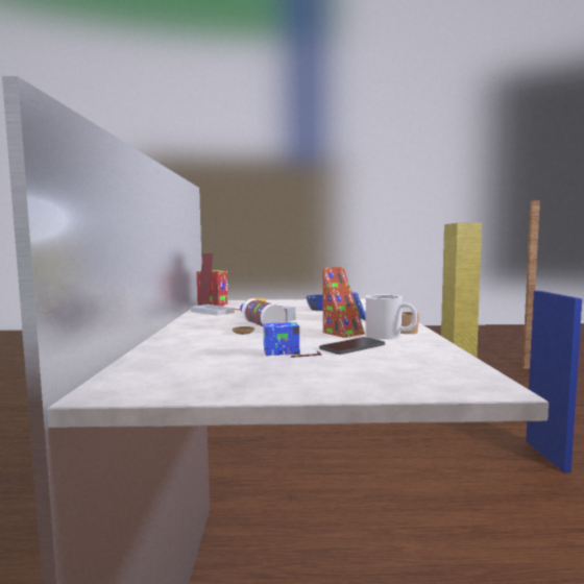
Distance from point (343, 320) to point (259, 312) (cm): 23 centimeters
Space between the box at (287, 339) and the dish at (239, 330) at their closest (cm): 17 centimeters
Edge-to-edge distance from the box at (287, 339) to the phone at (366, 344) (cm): 5 centimeters
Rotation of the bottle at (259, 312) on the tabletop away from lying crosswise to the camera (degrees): 60°
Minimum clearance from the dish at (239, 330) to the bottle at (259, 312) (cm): 3 centimeters
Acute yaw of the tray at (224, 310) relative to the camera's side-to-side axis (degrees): 40°
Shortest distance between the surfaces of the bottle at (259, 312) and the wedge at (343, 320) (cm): 11 centimeters
